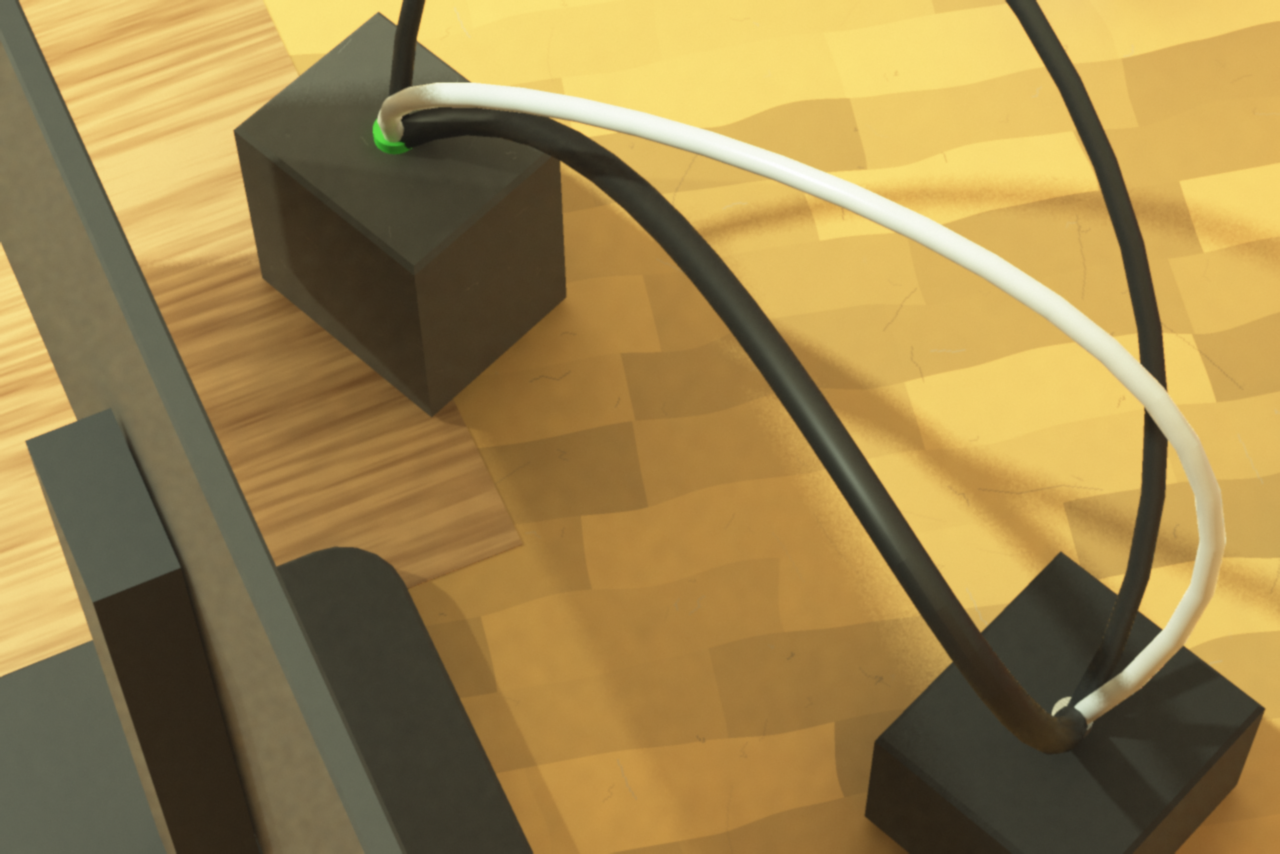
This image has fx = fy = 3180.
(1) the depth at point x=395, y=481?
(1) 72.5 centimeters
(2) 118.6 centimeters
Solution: 2
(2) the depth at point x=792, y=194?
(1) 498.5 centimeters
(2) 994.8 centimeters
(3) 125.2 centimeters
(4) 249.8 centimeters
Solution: 3
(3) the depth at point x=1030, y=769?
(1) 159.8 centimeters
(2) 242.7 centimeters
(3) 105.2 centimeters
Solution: 3
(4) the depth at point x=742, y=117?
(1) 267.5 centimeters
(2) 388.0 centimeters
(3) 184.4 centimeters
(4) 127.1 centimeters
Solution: 4
